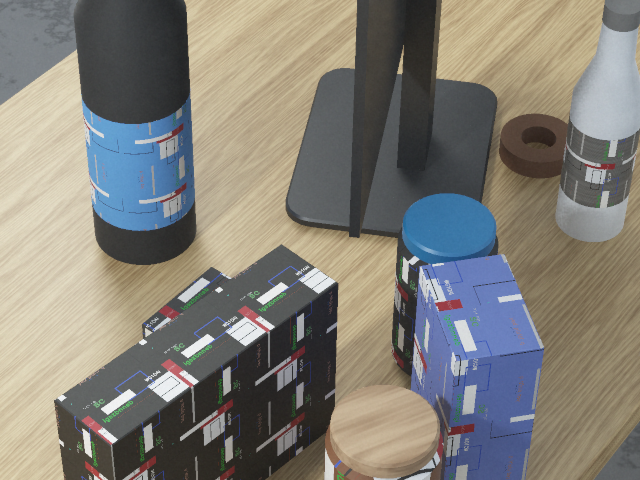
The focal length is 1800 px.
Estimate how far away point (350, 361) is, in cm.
144.9
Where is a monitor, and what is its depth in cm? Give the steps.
Position in the image: (409, 149)
Opposite edges: (314, 98), (491, 141)
Size in pixels = sqrt((491 - 314)^2 + (141 - 98)^2) = 182 px
Physical size: about 17.2 cm
Depth = focal length * physical size / size in pixels = 1800 * 17.2 / 182 = 170.1 cm
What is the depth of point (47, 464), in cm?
136.6
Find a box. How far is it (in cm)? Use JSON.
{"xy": [213, 384], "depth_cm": 123.2}
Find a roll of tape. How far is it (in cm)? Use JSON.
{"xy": [530, 156], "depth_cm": 160.8}
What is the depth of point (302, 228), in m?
1.563
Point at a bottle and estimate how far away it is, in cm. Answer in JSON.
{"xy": [603, 132], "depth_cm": 147.2}
